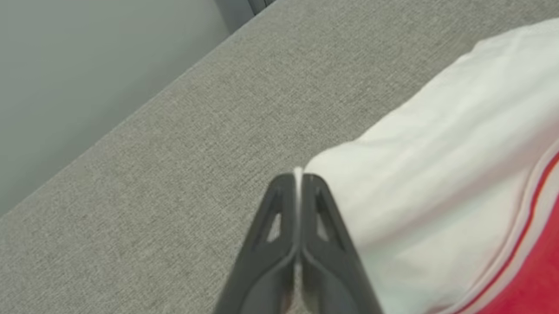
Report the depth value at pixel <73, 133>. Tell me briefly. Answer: The distance from the camera to pixel <73, 133> is 55.5 cm.
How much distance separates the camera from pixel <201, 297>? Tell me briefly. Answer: From where the picture was taken, pixel <201, 297> is about 19.5 cm away.
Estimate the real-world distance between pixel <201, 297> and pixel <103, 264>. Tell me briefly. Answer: Measured point to point, pixel <201, 297> and pixel <103, 264> are 6.1 cm apart.
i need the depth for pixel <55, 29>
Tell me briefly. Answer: The depth of pixel <55, 29> is 45.5 cm.
